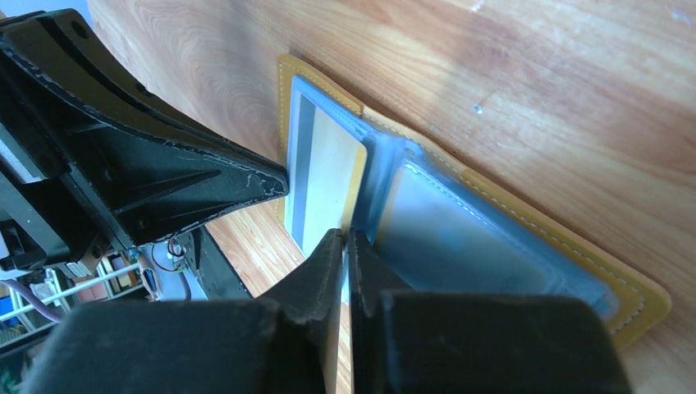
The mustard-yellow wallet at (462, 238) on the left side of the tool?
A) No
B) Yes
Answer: A
